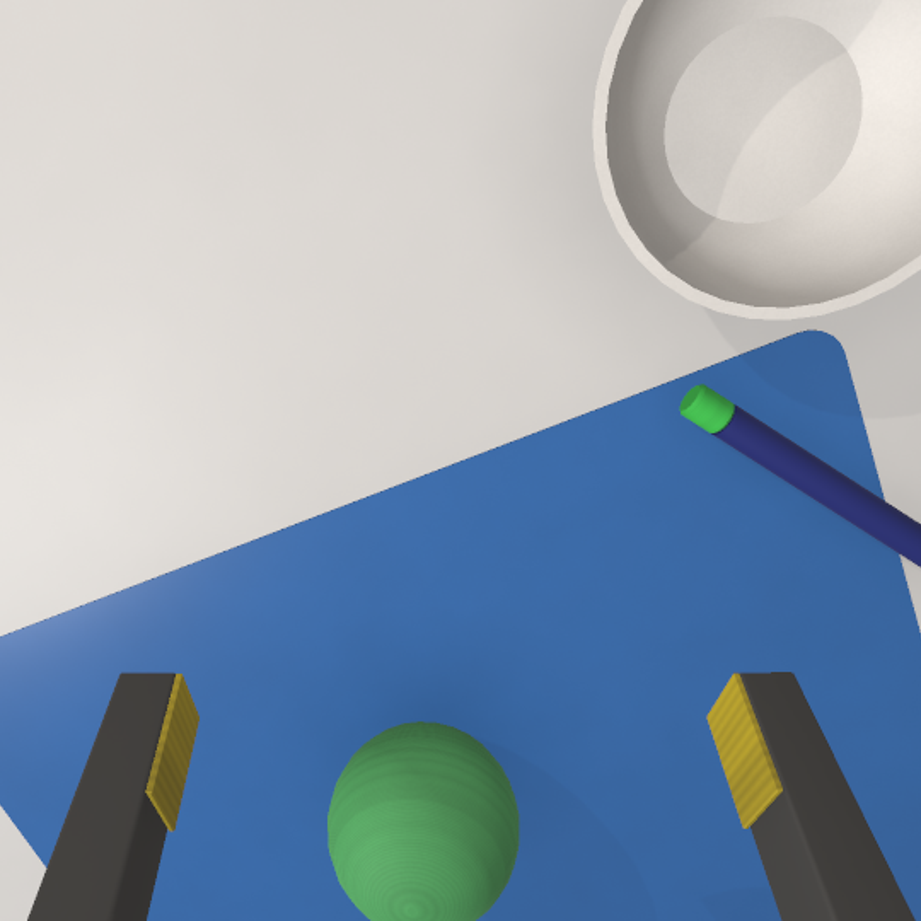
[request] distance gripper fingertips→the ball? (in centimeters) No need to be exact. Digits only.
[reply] 11
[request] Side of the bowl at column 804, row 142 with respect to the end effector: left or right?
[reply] right
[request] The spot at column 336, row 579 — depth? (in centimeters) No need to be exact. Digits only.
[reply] 25
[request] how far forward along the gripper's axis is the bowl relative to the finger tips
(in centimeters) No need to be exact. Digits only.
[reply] 13
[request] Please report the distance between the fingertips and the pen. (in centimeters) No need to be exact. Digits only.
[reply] 15
